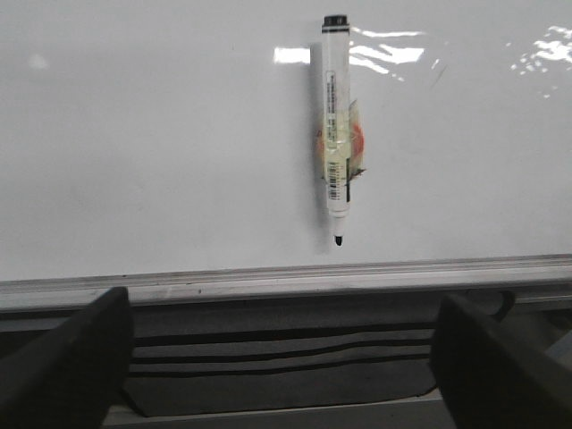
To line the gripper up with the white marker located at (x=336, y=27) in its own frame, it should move 2.9 cm to the right and 7.4 cm up.
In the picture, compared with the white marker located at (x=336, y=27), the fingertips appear lower.
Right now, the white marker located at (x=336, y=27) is 17.5 cm from the gripper tips.
